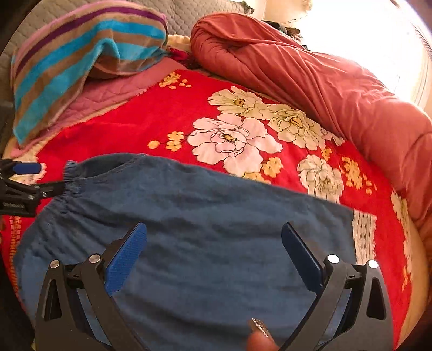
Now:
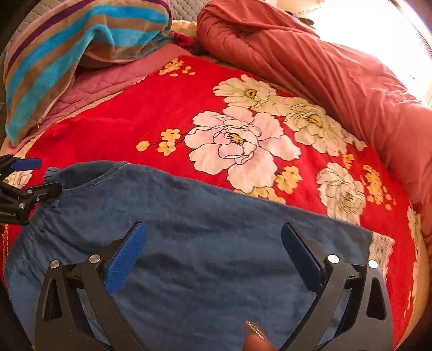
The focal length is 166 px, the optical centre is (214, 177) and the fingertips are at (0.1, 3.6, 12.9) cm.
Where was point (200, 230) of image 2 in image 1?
[206, 200]
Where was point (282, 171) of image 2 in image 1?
[267, 161]
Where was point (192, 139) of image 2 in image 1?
[194, 139]
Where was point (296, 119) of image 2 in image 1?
[279, 122]
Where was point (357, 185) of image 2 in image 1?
[335, 172]
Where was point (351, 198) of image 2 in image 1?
[329, 182]
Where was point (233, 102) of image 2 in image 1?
[225, 110]
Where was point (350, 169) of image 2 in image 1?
[329, 160]
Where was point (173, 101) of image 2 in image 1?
[174, 110]
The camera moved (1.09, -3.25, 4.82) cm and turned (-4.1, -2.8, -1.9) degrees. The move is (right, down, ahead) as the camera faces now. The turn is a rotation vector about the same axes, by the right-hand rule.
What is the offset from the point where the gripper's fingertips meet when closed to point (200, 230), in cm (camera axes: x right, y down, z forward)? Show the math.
In image 1: (206, 200)
Lens distortion: small
Corrected for the turn = (206, 200) rotated by (4.1, 2.8, 1.9) degrees = (214, 188)
Parallax in y = 188 − 230 = -42 px
Pixels from centre = 188 − 177 = 11 px
Depth = (focal length × move down − pixels from centre × move ahead) ÷ parallax = (166 × (-3.25) − 11 × 4.82) ÷ (-42) = (-539.5 − 53.02) ÷ (-42) = -592.52 ÷ (-42) = 14.1 cm
Right of the camera = (x − centre x) × depth ÷ focal length = (200 − 214) × 14.1 ÷ 166 = -1.2 cm
Down from the camera = (y − centre y) × depth ÷ focal length = (230 − 177) × 14.1 ÷ 166 = 4.5 cm
Offset = (right, down, depth) − fingertips = (-1.2, 4.5, 14.1) − (0.1, 3.6, 12.9) = (-1.3, 0.9, 1.2) cm
Would the fingertips close on that exact spot? maybe
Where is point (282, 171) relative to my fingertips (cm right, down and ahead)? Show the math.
In image 1: (267, 161)
Lens distortion: small
Corrected for the turn = (267, 161) rotated by (4.1, 2.8, 1.9) degrees = (277, 150)
Parallax in y = 150 − 171 = -21 px
Pixels from centre = 150 − 177 = -27 px
Depth = (focal length × move down − pixels from centre × move ahead) ÷ parallax = (166 × (-3.25) − (-27) × 4.82) ÷ (-21) = (-539.5 − (-130.14)) ÷ (-21) = -409.36 ÷ (-21) = 19.5 cm
Right of the camera ≈ 8.5 cm
Down from the camera ≈ -0.8 cm
Offset = (right, down, depth) − fingertips = (8.5, -0.8, 19.5) − (0.1, 3.6, 12.9) = (8.4, -4.4, 6.6) cm
Would the fingertips close on that exact spot? no
